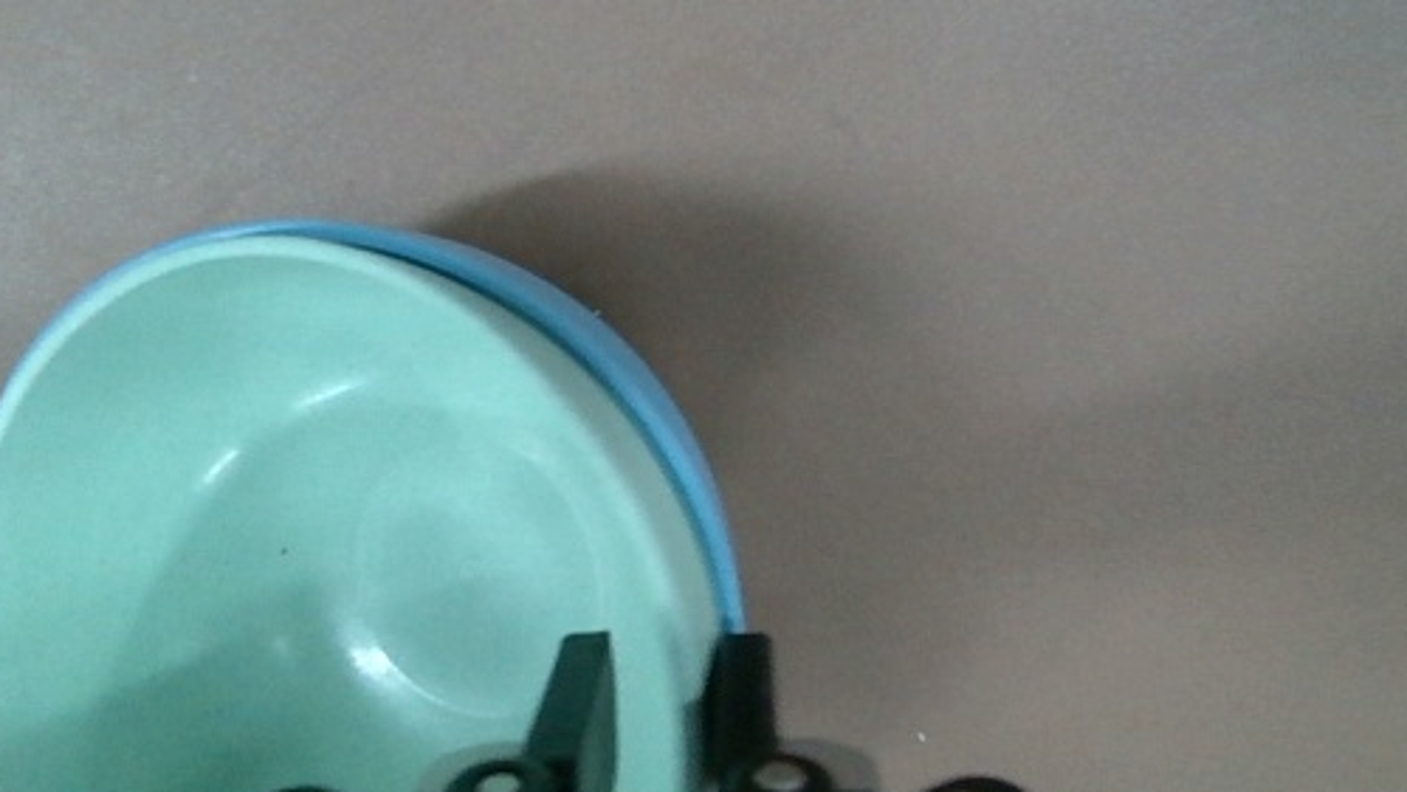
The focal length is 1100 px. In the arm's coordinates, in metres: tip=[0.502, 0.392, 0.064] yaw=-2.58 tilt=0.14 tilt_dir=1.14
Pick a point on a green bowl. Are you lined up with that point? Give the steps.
Green bowl: at (308, 576)
Going straight down, the gripper lands at: (662, 694)
Error right in the picture ≈ -0.074 m
Error up in the picture ≈ -0.002 m
Picture right, in the arm's axes = (cos(yaw), sin(yaw)) = (cos(-2.58), sin(-2.58)) = (-0.846, -0.533)
Picture up, in the arm's axes = (-sin(yaw), cos(yaw)) = (0.533, -0.846)
Move = error right × picture right + error up × picture up = -0.074 × (-0.846, -0.533) + (-0.002) × (0.533, -0.846) = (0.062, 0.041) m
New position = tip + move = (0.502, 0.392) + (0.062, 0.041) = (0.564, 0.433) m
Length of the move = √(0.062² + 0.041²) = 0.074 m
Lined up (within 0.02 m)? 0.074 ≥ 0.02, so no
